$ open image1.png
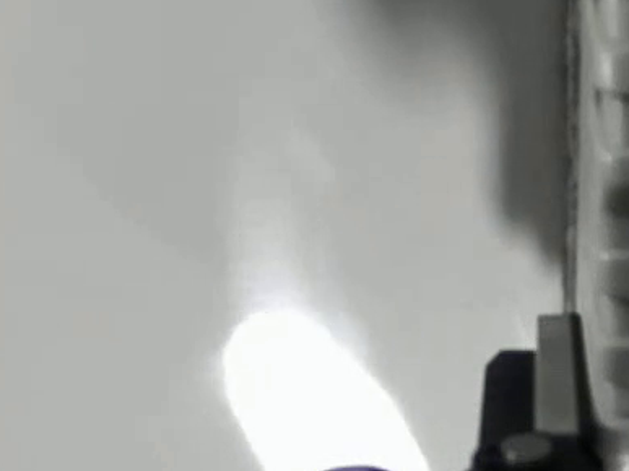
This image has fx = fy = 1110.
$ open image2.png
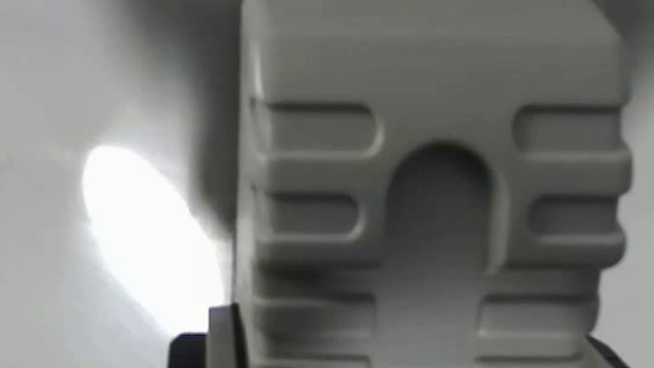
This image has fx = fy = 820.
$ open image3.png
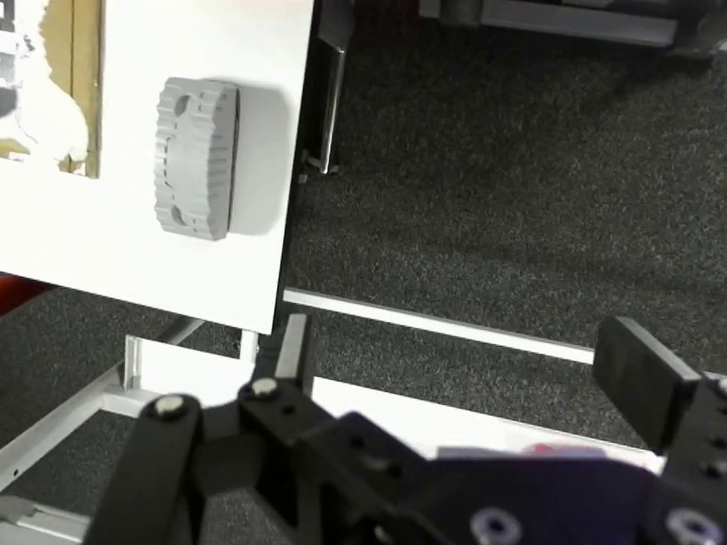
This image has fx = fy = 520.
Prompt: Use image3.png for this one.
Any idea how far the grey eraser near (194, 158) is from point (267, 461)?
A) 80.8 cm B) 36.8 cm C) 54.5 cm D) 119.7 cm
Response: B

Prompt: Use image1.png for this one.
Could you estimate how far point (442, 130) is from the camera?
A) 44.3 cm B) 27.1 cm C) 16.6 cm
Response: C

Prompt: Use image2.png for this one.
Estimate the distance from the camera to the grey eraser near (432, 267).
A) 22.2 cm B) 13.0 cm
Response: B

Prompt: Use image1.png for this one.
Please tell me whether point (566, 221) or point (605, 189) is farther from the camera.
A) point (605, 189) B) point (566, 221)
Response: B

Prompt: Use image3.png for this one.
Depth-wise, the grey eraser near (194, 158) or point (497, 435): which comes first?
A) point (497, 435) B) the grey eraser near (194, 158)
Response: B

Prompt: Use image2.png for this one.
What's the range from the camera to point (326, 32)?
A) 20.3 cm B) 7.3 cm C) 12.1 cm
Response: C

